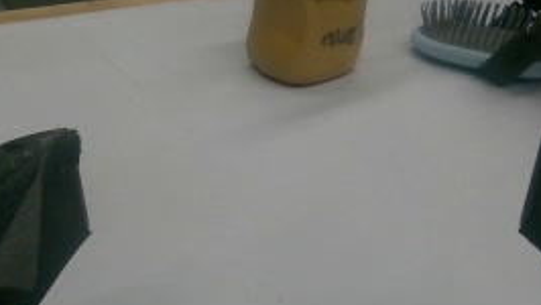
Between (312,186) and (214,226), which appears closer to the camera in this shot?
(214,226)

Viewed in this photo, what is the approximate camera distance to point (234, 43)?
36.8 centimetres

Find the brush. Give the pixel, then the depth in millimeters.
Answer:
[462,25], 362 millimeters

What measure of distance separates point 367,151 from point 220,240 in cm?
10.5

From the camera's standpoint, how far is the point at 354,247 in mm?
183

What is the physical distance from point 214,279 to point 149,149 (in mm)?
94

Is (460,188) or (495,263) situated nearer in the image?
(495,263)

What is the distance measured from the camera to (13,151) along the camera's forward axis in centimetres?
7.6

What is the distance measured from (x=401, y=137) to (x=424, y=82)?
3.51 inches

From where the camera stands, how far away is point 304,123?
0.266m

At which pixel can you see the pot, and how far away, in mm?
[310, 15], 279 mm

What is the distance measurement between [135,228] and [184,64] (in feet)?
0.560

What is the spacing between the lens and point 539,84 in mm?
342

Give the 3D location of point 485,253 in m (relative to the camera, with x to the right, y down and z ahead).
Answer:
(0.092, 0.043, 0.185)

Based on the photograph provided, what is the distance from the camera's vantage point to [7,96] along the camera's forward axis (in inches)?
10.61

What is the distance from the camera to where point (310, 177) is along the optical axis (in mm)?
222

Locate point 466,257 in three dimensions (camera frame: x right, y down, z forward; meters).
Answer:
(0.083, 0.044, 0.182)

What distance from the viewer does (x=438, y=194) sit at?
0.217m

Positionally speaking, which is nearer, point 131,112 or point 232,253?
point 232,253
